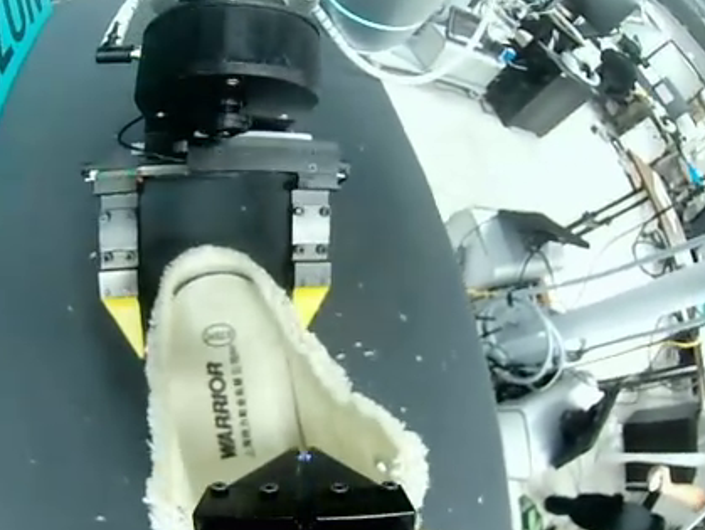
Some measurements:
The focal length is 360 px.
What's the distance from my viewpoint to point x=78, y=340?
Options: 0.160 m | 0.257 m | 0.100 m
0.160 m
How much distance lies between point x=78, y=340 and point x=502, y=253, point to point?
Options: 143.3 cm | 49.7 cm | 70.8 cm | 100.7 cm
100.7 cm
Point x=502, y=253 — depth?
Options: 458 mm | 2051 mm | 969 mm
969 mm
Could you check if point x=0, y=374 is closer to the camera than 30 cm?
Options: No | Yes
Yes
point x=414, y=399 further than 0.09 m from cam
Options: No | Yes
Yes
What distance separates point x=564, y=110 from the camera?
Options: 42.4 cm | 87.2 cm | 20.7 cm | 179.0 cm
179.0 cm
